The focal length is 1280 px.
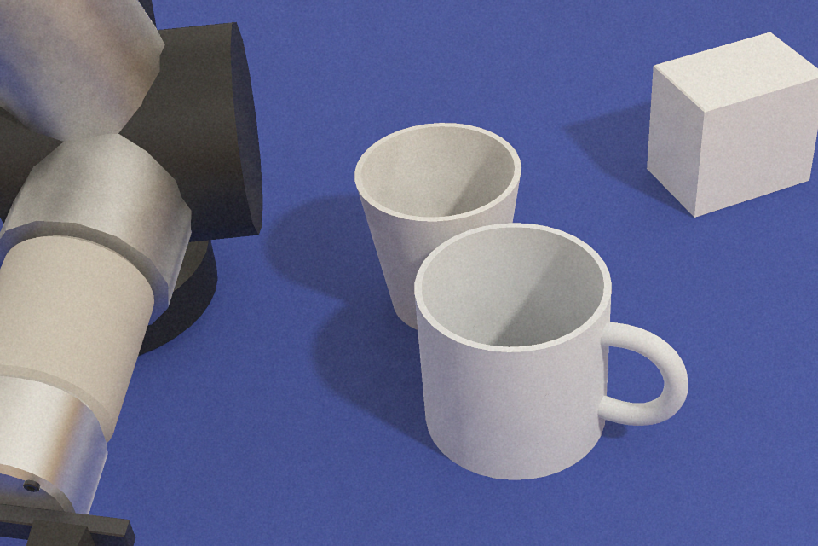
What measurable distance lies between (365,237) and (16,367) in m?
0.312

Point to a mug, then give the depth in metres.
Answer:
(529, 386), 0.522 metres

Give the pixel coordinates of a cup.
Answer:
(432, 188)

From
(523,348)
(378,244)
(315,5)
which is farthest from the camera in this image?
(315,5)

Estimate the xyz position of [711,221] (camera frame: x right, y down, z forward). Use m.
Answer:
(0.163, -0.028, 0.687)

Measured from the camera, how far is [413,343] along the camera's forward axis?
2.068 feet

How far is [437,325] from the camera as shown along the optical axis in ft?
1.721

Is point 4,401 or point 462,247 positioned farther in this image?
point 462,247

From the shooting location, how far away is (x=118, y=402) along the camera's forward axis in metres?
0.429

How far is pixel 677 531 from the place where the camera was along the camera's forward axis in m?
0.533

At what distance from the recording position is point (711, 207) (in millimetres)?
690

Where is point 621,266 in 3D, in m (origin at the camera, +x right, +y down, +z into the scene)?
(0.110, -0.003, 0.664)

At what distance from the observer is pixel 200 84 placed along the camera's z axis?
46.6 centimetres

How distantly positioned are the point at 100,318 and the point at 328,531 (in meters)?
0.167

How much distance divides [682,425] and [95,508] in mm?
265

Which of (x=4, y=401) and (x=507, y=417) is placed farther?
(x=507, y=417)

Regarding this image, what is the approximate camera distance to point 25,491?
39.1 cm

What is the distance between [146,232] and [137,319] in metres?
0.031

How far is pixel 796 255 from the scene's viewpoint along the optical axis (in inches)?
26.01
